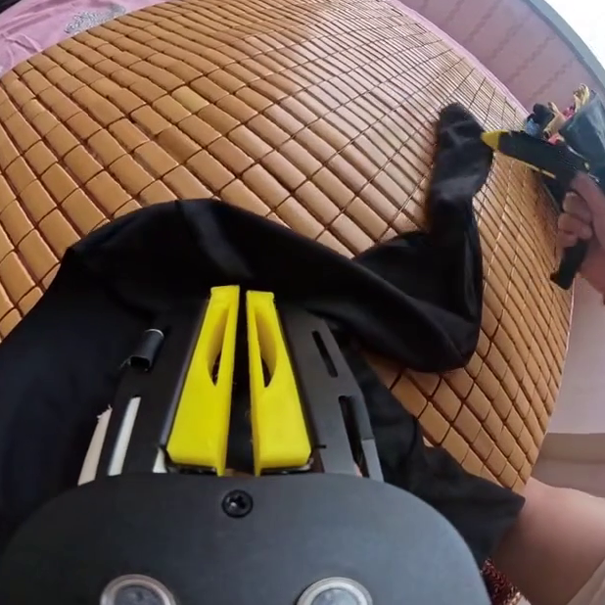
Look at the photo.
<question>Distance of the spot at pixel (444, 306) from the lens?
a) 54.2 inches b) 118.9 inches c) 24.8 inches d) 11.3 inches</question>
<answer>d</answer>
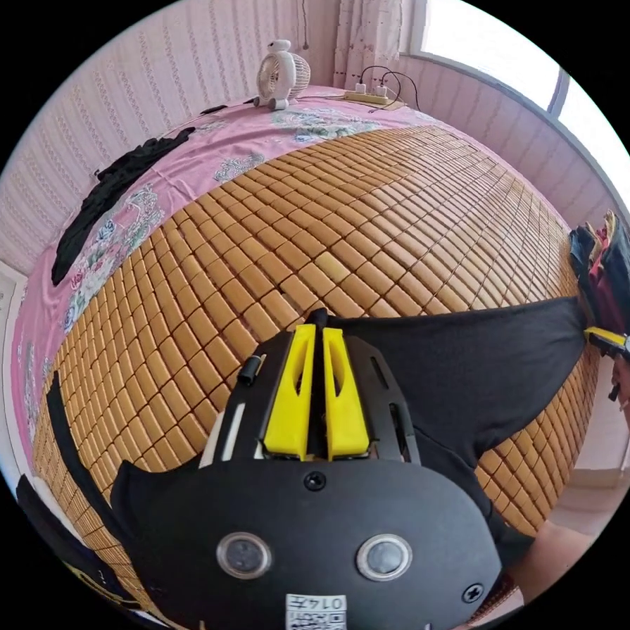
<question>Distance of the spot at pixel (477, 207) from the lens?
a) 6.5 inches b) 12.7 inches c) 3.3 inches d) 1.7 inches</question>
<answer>b</answer>
